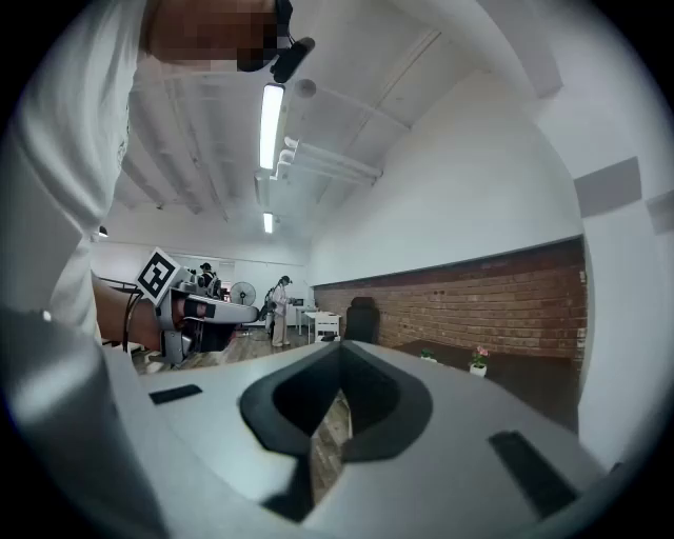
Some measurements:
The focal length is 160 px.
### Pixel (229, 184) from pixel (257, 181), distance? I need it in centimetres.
~154.7cm

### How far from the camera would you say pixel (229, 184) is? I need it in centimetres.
It's about 291.0cm away.

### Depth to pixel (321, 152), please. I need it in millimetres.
Approximately 1653mm.

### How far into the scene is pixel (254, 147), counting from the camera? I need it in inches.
It's about 80.3in away.

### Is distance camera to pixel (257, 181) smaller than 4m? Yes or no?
Yes

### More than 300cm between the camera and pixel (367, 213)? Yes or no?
No

